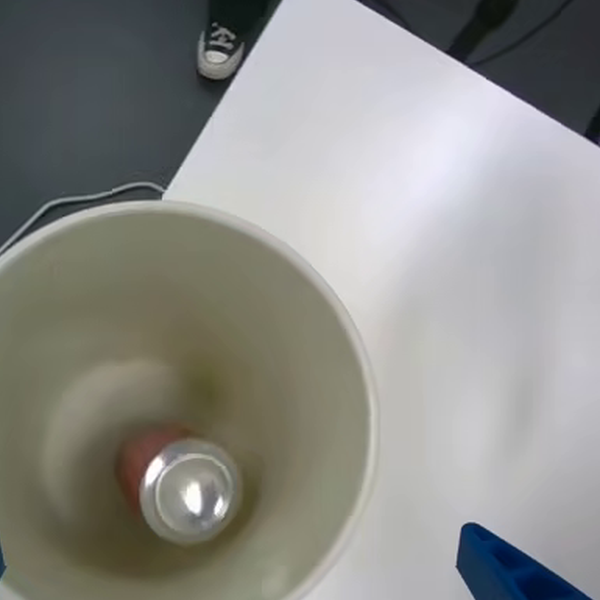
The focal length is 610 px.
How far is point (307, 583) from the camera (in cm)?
27.9
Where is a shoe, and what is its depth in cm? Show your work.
Pixel: (220, 49)
Opposite edges: (206, 78), (229, 32)
Size in pixels = √((229 - 206)² + (78 - 32)²) = 51 px
Real size ≈ 11.6 cm
Distance = focal length × real size / size in pixels = 610 × 11.6 / 51 = 138.7 cm
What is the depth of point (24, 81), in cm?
143.2
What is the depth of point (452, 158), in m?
0.650
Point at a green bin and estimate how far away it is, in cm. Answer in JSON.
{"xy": [315, 337], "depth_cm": 33.1}
